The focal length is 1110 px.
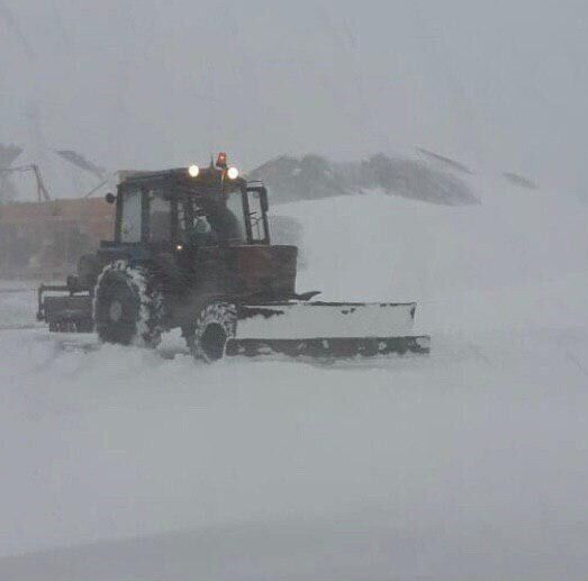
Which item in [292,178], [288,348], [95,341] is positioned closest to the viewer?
[288,348]

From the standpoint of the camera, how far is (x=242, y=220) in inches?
474

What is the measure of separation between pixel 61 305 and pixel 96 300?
3.18 feet

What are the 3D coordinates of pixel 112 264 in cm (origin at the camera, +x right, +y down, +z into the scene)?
(-204, -29, 1251)

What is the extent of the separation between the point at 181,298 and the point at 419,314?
8339 mm

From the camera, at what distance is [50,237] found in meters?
26.1

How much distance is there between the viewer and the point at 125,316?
40.3 ft

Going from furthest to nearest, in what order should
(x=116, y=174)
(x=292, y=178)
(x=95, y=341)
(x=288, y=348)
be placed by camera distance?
(x=292, y=178) > (x=116, y=174) > (x=95, y=341) > (x=288, y=348)

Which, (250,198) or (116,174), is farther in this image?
(116,174)

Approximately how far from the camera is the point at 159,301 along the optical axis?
11923 mm

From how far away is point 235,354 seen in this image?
1077cm

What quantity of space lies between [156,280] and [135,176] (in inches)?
49.0

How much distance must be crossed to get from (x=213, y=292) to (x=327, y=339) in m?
1.42

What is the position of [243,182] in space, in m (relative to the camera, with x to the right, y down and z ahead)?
(-0.55, -1.17, 12.10)

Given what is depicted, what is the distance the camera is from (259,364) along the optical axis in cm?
1063

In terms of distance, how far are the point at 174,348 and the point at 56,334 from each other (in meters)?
3.62

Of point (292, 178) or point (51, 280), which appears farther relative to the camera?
point (292, 178)

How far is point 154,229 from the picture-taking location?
12128 mm

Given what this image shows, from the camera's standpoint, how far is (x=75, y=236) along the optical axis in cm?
2585

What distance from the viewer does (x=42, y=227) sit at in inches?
1033

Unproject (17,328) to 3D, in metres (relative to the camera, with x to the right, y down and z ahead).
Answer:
(-4.47, 0.62, 17.94)

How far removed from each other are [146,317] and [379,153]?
32965 millimetres

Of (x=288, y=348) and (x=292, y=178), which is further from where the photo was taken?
(x=292, y=178)
